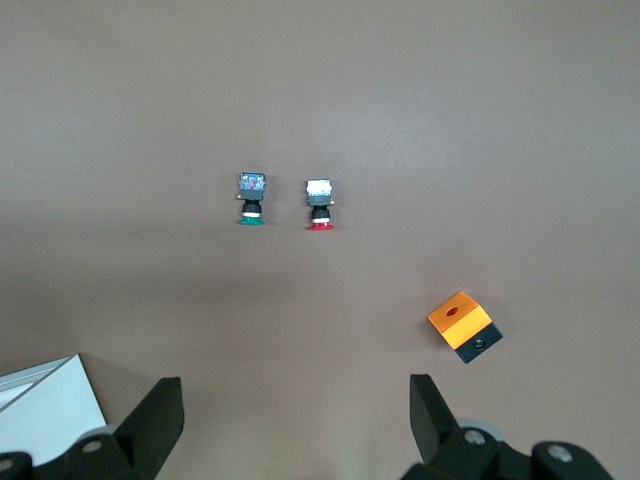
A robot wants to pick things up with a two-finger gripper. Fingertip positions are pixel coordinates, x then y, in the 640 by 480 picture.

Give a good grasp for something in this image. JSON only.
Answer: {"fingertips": [[442, 345], [489, 310]]}

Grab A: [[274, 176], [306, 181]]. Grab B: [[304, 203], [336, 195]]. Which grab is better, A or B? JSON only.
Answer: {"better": "B", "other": "misses"}

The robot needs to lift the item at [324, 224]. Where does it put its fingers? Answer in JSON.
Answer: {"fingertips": [[302, 204], [338, 202]]}

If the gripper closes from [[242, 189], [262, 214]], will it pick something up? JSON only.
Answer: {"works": false, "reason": "too_narrow"}

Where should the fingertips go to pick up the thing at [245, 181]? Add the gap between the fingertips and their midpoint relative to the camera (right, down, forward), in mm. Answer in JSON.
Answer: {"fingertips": [[234, 196], [270, 200]], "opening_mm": 56, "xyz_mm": [-108, -67, 600]}

